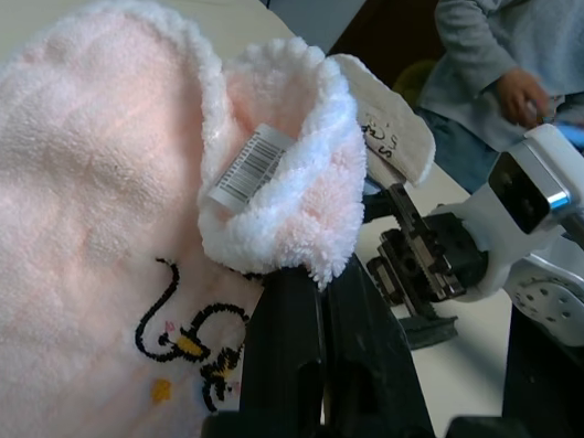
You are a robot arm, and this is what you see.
> nearer the camera? the spot at column 362, row 236 or the barcode tag near column 250, row 164
Answer in a sentence.
The barcode tag near column 250, row 164 is in front.
> Is the spot at column 333, row 3 more remote from the camera than the spot at column 341, row 247? Return a boolean.
true
> Now determine: the spot at column 225, row 27 or the spot at column 481, row 330, which is farther from the camera? Answer in a sentence.
The spot at column 225, row 27 sits farther back.
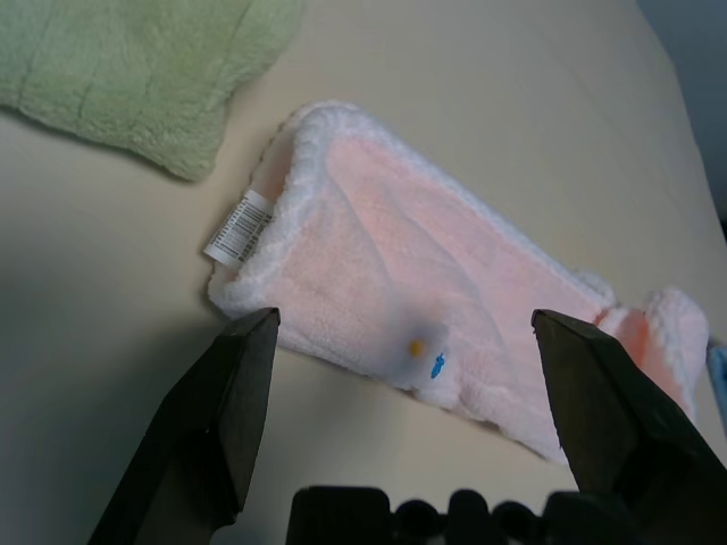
> nearer the camera? the white label near column 237, row 228 or the spot at column 365, row 73
Answer in a sentence.
The white label near column 237, row 228 is in front.
> Is the spot at column 448, row 308 more remote from the camera than the spot at column 27, row 112? Return a boolean.
true
> Now determine: the spot at column 677, row 200 or the spot at column 494, row 468, which is farther from the camera? Answer in a sentence.
The spot at column 677, row 200 sits farther back.
